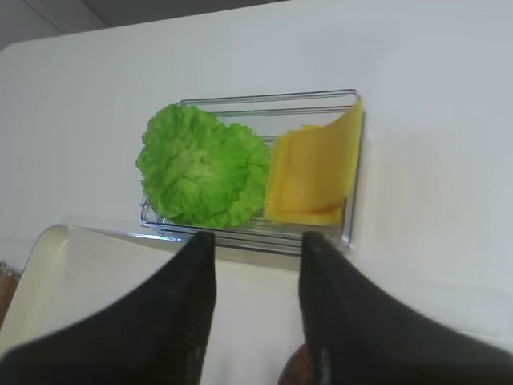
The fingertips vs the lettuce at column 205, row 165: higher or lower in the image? Lower.
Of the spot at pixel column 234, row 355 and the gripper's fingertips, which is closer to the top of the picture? The gripper's fingertips.
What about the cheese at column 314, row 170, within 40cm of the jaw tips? Yes.
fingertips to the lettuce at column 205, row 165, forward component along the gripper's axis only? 26.1cm.
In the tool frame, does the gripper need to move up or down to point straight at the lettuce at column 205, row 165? Down.
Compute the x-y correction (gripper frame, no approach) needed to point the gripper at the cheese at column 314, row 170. 4.9cm right / 4.6cm down.
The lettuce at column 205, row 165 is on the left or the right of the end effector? Left.
